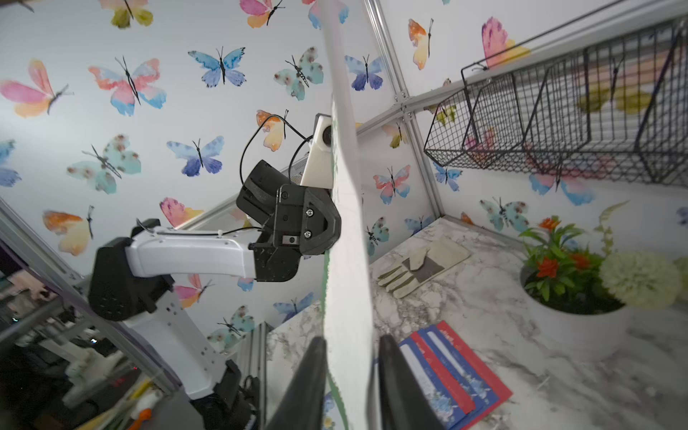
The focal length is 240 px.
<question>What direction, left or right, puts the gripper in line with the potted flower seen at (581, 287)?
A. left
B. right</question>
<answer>B. right</answer>
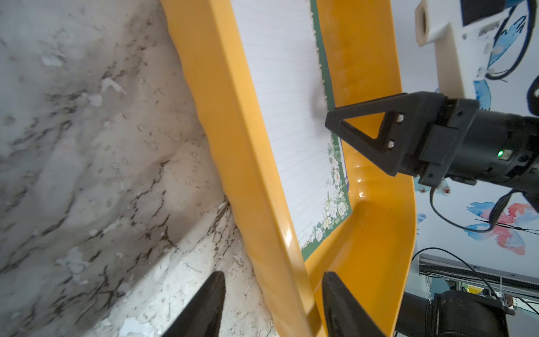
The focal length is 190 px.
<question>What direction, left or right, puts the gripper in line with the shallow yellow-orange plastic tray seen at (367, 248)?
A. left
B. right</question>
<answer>B. right</answer>
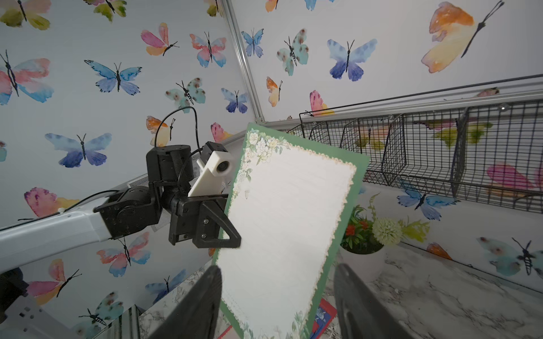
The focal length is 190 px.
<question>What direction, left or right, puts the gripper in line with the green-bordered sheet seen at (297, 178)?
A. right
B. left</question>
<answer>A. right</answer>
